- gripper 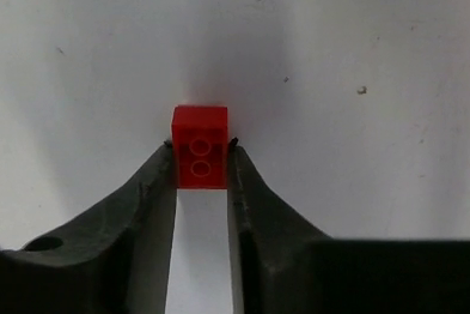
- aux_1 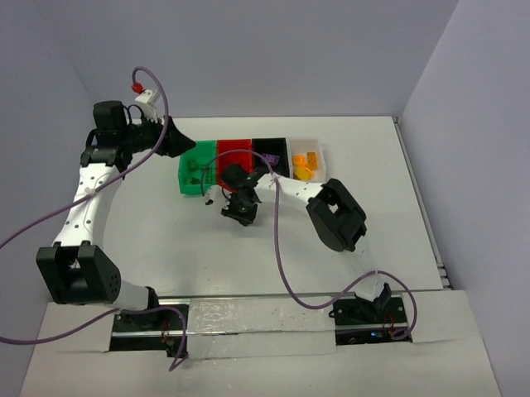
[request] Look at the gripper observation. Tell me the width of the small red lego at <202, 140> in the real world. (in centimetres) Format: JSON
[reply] {"estimate_cm": 1.6}
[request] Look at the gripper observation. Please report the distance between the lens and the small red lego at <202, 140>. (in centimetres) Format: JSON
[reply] {"estimate_cm": 13.7}
